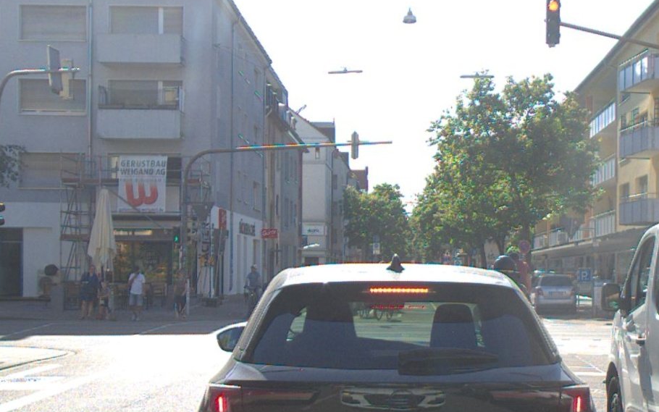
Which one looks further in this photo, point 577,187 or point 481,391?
point 577,187

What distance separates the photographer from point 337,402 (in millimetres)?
4483

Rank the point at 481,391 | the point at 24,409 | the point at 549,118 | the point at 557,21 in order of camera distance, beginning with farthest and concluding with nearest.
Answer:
the point at 549,118
the point at 557,21
the point at 24,409
the point at 481,391

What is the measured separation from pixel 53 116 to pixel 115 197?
14.8 feet

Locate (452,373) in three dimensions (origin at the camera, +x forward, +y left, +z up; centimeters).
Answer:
(454, -48, -63)

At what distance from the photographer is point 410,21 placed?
34052 mm

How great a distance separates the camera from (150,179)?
45.1 m

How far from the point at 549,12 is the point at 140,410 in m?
12.5

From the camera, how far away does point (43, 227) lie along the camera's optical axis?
4779 centimetres

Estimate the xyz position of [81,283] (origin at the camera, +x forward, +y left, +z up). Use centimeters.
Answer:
(4499, 932, -282)

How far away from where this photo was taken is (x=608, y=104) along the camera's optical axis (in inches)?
2666

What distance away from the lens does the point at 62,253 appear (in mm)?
47686

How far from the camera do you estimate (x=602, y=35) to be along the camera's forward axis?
72.5ft

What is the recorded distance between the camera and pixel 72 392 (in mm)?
15112

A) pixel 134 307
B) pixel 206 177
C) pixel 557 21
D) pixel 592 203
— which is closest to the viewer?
pixel 557 21

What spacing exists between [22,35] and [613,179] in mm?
31768

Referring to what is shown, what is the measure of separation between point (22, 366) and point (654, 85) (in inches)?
1395

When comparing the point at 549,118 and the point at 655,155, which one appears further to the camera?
the point at 549,118

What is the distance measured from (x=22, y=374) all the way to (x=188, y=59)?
3076 cm

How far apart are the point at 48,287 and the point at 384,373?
3849cm

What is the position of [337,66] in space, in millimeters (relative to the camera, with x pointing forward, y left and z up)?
(47319, -365, 5304)

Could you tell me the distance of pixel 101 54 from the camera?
4663 cm

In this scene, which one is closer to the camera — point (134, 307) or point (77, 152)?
point (134, 307)
